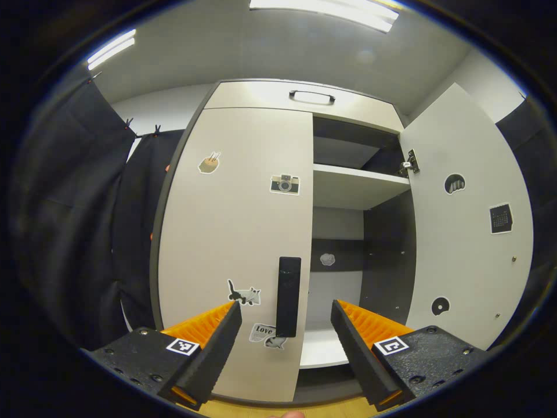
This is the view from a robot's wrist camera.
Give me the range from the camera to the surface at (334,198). around 50.2 cm
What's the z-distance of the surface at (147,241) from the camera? around 75.5 cm
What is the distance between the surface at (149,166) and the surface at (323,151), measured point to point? around 91.9 cm
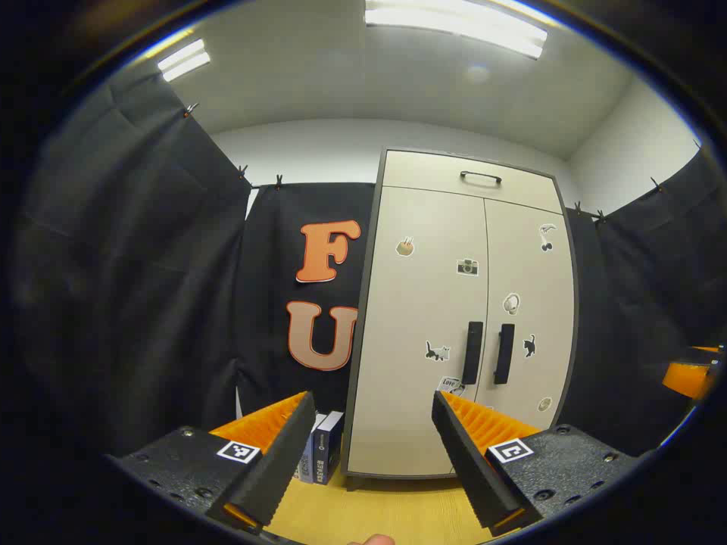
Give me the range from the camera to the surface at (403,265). around 51.3 cm
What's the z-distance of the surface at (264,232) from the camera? around 110.3 cm
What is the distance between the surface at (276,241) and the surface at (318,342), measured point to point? around 57.1 cm
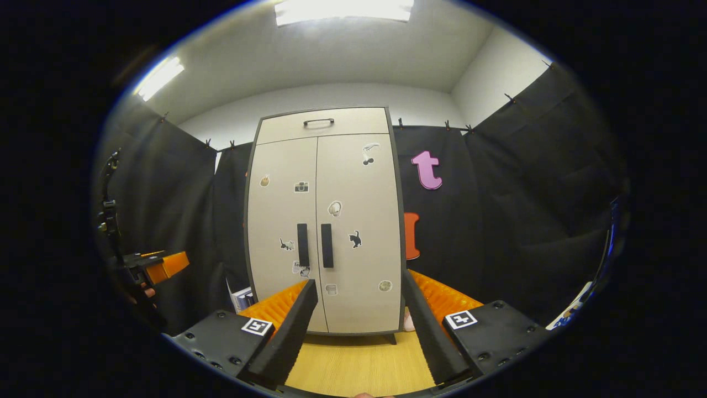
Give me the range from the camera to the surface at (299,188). around 56.4 cm
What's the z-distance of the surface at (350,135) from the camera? around 59.0 cm
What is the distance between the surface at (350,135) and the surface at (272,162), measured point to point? around 29.8 cm
